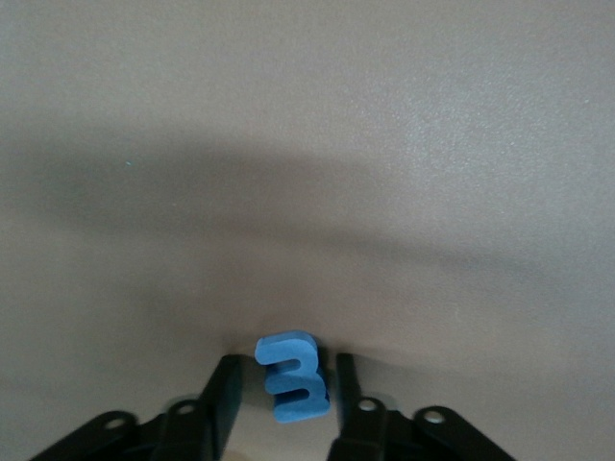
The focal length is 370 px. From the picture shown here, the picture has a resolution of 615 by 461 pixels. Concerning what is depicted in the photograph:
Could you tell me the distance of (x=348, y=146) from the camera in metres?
0.135

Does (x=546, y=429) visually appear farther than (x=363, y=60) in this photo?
Yes

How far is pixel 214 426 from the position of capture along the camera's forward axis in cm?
12.5

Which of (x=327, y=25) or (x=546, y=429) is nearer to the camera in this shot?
(x=327, y=25)

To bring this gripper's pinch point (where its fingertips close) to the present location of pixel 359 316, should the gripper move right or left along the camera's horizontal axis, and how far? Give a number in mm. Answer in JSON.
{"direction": "right", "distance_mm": 30}

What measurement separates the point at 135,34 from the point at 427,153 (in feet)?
0.363

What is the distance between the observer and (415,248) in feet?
0.471

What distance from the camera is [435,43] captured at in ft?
0.419

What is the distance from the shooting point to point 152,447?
0.341 ft

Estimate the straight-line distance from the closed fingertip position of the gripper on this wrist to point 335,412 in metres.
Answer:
0.026

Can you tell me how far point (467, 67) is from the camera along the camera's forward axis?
129mm

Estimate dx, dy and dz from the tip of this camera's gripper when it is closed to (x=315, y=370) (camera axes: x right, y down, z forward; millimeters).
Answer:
(12, -8, -16)

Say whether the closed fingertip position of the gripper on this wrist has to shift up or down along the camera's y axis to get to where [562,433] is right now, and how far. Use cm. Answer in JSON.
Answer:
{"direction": "down", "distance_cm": 2.5}

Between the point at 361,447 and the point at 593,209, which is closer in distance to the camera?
the point at 361,447

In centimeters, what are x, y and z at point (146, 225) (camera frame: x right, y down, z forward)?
(-6.3, -0.4, 14.1)

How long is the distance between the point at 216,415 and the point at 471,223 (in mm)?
116

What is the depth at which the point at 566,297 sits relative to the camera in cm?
14.8

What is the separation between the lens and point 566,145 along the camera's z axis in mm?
135

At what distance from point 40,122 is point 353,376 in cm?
14.7

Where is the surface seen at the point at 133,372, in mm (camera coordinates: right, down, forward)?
(-74, 58, 155)

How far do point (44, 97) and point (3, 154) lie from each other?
0.027m

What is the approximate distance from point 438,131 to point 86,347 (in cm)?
16.3

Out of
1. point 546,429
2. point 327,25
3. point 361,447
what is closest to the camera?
point 361,447

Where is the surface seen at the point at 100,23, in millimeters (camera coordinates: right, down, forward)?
(-72, -72, 126)

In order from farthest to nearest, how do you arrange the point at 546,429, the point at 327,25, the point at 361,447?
the point at 546,429 > the point at 327,25 > the point at 361,447

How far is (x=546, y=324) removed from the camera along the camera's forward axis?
150 millimetres

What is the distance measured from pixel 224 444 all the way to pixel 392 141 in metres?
0.126
